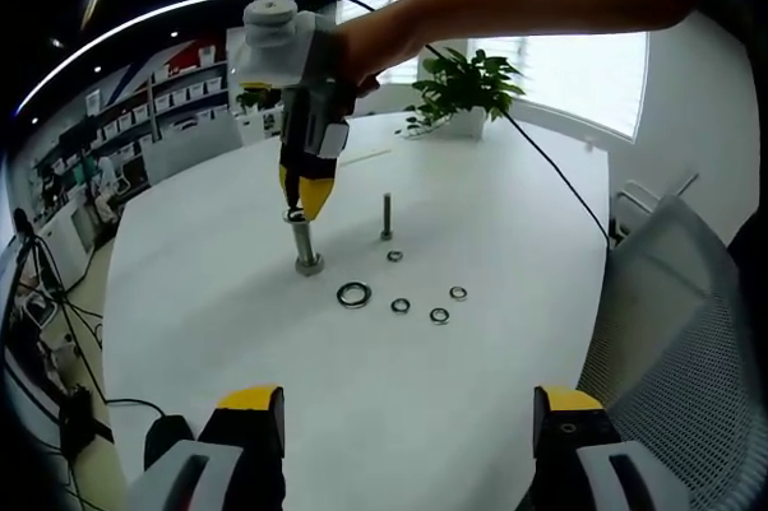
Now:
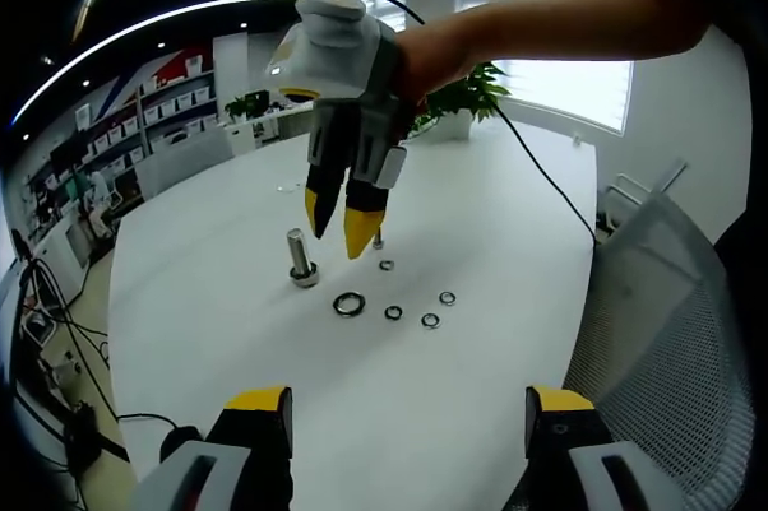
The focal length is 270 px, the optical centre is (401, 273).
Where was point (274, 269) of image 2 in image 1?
[278, 257]
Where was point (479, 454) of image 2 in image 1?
[485, 459]
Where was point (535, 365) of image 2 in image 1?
[547, 366]
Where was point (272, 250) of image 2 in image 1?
[277, 239]
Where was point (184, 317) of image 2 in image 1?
[182, 302]
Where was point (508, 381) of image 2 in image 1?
[517, 380]
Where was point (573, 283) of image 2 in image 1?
[586, 284]
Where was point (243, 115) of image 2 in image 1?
[254, 106]
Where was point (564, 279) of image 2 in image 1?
[577, 280]
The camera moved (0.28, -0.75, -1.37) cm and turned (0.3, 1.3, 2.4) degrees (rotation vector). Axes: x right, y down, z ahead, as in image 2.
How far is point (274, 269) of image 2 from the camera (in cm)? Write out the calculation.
Match in image 1: (278, 257)
Lens distortion: too large to triangulate
Depth ≈ 32.3 cm
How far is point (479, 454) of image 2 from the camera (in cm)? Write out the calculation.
Match in image 1: (485, 459)
Lens distortion: too large to triangulate
Depth ≈ 16.0 cm
